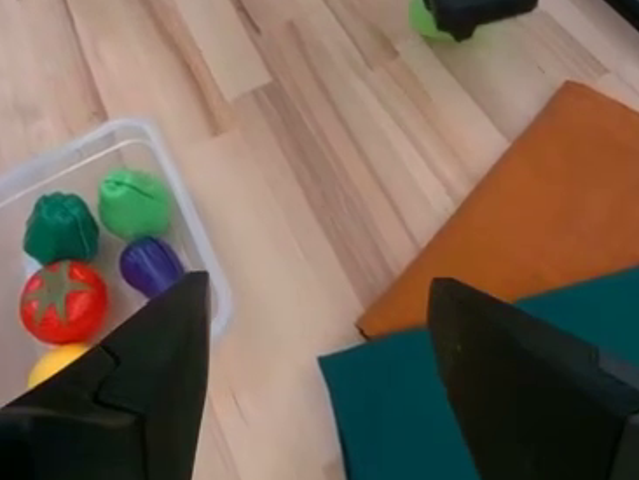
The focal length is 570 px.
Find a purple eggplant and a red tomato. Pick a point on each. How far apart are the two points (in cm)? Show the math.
Purple eggplant: at (151, 267), depth ≈ 36.3 cm
Red tomato: at (65, 287), depth ≈ 35.2 cm
Gap across the image ≈ 5.2 cm
Depth gap = 36.3 − 35.2 = 1.1 cm
Total distance = √(gap across the image² + depth gap²) = √(5.2² + 1.1²) = 5.3 cm
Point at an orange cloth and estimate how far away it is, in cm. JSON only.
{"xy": [601, 196], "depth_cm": 35.5}
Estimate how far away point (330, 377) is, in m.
0.331
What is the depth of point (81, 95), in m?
0.487
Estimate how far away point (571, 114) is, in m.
0.383
